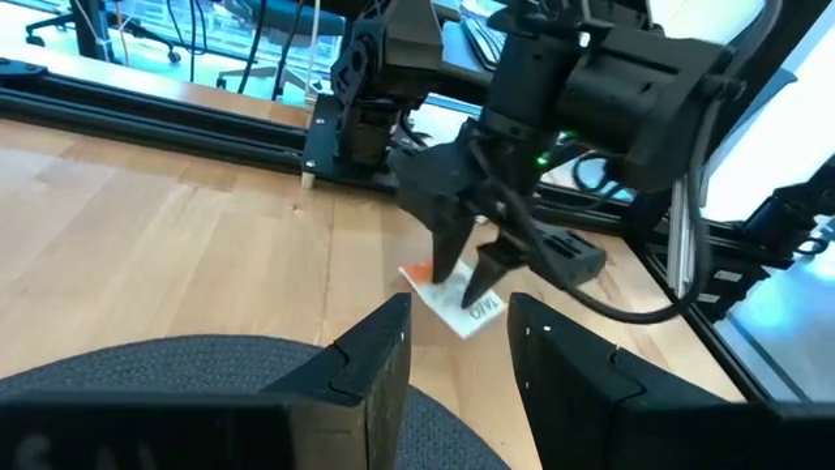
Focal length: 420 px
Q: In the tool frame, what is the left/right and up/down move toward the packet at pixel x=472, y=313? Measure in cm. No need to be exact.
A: It's 3 centimeters right and 12 centimeters down in the gripper's frame.
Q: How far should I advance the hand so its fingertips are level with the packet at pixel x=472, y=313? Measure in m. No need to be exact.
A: It's 0.22 meters.
